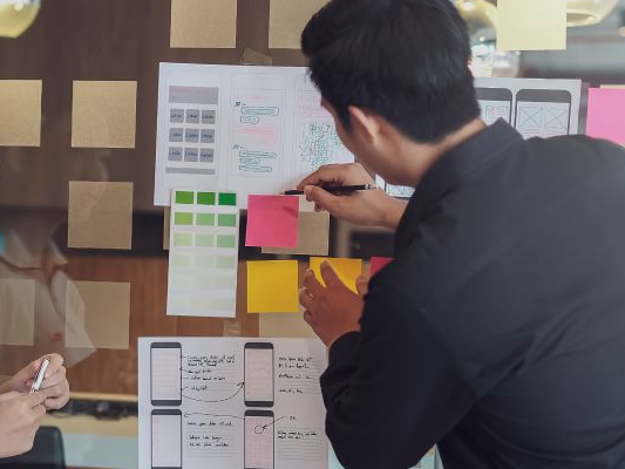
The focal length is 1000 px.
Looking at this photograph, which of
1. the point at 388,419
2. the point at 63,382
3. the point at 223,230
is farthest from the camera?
the point at 223,230

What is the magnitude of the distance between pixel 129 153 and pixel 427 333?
978 millimetres

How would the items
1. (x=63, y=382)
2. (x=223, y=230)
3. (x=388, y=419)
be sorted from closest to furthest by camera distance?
(x=388, y=419) → (x=63, y=382) → (x=223, y=230)

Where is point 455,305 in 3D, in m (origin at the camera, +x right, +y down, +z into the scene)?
(0.17, 0.08, 1.18)

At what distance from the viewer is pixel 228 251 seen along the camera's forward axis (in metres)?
1.96

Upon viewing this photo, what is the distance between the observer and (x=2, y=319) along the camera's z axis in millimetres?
2014

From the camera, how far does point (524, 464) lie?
131cm

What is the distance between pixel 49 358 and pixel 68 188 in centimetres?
48

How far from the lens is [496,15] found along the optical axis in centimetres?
192

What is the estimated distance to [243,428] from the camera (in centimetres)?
196

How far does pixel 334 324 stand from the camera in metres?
1.57

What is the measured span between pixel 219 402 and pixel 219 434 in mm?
63

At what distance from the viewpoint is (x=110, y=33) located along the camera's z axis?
6.53ft

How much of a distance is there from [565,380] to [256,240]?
2.76 ft

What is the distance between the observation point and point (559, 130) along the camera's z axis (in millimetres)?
1918

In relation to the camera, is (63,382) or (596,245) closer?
(596,245)

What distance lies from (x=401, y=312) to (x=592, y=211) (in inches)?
11.1

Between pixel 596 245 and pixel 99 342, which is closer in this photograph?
pixel 596 245

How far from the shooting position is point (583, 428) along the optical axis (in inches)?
49.8

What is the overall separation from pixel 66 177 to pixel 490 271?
1.08 meters

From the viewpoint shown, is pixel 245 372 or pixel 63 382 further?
pixel 245 372

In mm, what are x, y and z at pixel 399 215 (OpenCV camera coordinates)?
(152, -34, 1777)

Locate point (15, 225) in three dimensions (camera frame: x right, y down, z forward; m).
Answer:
(-0.61, -0.02, 2.01)
